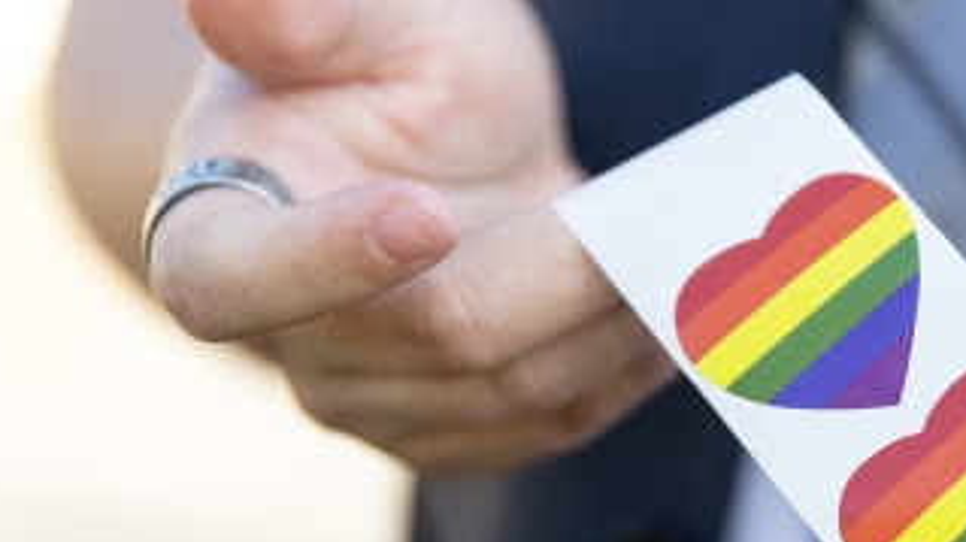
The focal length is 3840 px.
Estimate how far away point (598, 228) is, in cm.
59.0
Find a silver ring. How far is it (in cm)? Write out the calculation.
Position in the image: (210, 180)
Edge pixels: (143, 213), (267, 171)
Size in the image = sqrt((267 - 143)**2 + (213 - 171)**2) = 131 px
Real size ~ 2.1 cm
Depth = focal length * real size / size in the image = 3840 * 2.1 / 131 = 61.6 cm
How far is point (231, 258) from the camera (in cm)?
58.5
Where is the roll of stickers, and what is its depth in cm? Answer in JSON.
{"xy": [958, 461], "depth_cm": 57.5}
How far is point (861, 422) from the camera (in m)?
0.58
